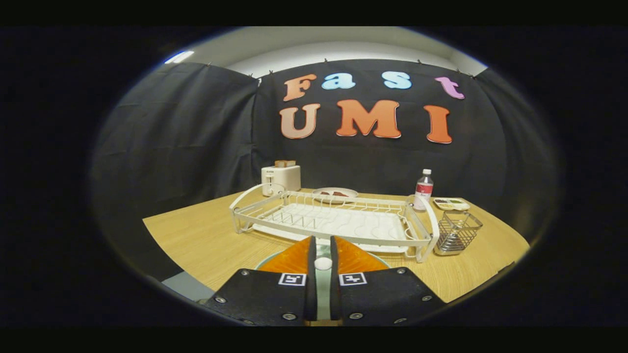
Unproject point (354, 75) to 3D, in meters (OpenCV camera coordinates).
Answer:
(0.217, -0.727, 0.728)

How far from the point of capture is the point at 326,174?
35.07 inches

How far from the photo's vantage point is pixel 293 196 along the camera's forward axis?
2.256 feet

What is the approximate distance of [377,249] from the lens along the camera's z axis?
0.265 metres

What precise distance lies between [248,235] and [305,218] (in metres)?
0.173

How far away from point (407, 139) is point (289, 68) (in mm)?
1001

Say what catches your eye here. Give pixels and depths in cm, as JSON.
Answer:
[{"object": "bench", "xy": [196, 235], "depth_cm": 29.7}]

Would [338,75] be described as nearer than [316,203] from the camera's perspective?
No

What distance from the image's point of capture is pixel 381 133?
0.735m

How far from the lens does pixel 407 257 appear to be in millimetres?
234

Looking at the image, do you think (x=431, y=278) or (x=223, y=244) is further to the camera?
(x=223, y=244)

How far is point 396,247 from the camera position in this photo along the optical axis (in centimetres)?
26.4

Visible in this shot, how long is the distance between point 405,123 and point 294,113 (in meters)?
0.664

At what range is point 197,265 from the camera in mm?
188

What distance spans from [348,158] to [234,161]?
29.52 inches

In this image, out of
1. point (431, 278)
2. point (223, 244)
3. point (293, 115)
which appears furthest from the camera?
point (293, 115)

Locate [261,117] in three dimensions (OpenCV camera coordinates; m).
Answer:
(-0.404, -0.535, 1.016)

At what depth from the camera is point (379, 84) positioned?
0.683m
